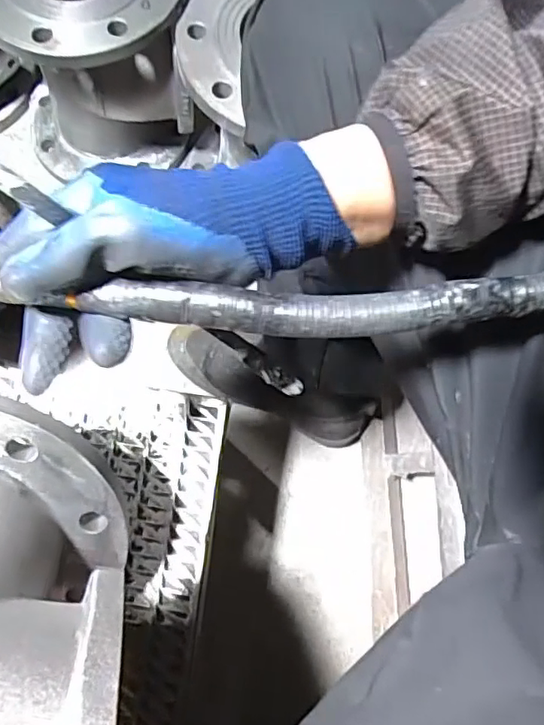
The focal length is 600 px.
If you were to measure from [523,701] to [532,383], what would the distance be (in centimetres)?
16.6

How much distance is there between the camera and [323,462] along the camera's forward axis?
27.49 inches

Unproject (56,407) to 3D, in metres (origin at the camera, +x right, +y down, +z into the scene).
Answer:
(-0.175, 0.036, 0.473)

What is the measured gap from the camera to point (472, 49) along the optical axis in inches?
10.82

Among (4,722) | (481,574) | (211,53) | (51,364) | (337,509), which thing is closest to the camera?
(4,722)

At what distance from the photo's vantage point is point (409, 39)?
1.067ft

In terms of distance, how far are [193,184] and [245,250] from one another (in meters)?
0.037

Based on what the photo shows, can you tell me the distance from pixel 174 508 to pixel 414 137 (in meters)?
0.326

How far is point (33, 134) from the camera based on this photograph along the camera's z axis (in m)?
0.744

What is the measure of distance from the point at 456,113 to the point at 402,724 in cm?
31.1

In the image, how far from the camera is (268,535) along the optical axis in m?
0.668

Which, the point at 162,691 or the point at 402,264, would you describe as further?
the point at 162,691

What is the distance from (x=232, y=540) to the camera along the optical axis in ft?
2.154

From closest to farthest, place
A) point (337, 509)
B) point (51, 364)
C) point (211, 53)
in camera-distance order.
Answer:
1. point (51, 364)
2. point (211, 53)
3. point (337, 509)

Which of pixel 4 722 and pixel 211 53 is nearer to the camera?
pixel 4 722

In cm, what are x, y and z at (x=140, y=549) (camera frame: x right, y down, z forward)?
(-10.3, 14.4, 46.0)

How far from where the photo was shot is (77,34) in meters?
0.513

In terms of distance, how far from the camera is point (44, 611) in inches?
11.83

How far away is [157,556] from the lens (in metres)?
0.460

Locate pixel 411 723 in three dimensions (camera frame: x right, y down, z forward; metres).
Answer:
(0.074, 0.192, 0.334)

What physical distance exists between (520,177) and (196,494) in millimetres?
320

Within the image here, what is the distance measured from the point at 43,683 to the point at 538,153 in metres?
0.321

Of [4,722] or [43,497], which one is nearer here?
[4,722]
